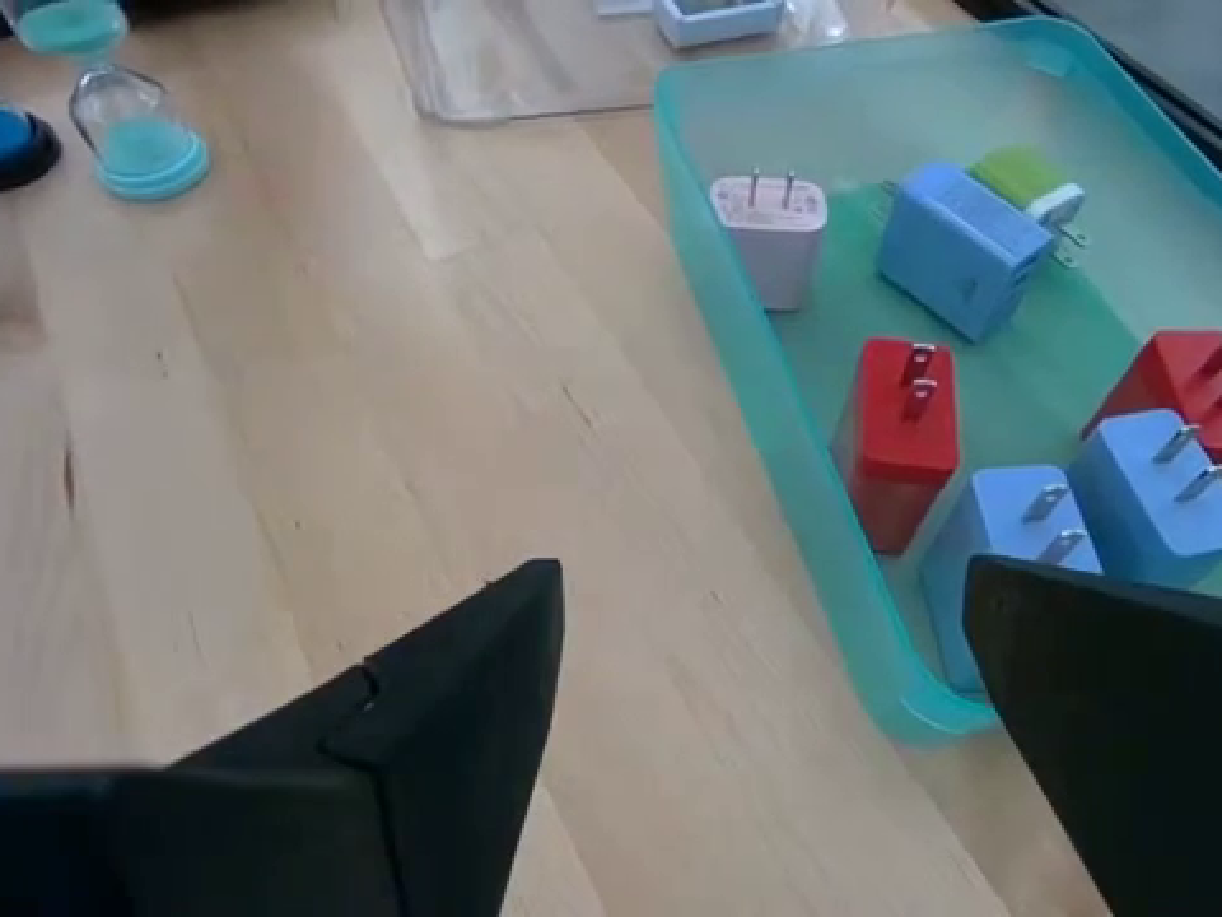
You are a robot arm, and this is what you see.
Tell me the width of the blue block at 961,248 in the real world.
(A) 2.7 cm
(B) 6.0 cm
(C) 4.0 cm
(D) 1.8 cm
B
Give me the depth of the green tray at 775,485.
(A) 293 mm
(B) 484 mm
A
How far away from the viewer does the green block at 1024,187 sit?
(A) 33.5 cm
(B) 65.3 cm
A
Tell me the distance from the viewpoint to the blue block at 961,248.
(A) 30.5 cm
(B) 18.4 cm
A
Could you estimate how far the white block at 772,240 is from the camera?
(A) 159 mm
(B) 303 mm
B
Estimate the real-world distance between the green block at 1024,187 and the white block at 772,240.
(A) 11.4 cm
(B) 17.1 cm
A
